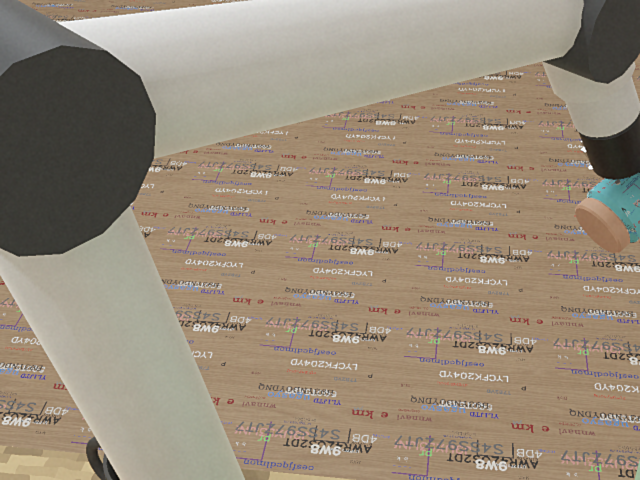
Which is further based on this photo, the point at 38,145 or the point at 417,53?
the point at 417,53

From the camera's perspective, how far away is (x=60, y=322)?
458mm

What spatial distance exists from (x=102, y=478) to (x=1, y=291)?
1742 mm

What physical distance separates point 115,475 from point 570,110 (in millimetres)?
494

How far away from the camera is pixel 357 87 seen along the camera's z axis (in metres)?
0.54

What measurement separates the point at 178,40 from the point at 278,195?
2.32 m

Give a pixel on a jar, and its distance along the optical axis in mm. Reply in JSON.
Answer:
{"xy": [612, 213], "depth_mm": 877}

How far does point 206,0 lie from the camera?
3927 millimetres

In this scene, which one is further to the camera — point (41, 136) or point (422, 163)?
point (422, 163)

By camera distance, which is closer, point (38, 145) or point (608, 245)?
point (38, 145)

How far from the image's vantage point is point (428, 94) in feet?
10.57

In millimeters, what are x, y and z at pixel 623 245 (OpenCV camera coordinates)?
(281, 5, 887)

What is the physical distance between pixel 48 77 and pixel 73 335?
14.7 centimetres

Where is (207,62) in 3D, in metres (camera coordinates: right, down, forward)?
(-0.053, -0.084, 0.452)

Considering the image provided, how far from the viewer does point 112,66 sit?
0.38 metres

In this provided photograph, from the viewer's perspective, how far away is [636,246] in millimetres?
2520

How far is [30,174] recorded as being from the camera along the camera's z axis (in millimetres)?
378

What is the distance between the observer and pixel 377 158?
2.91 metres
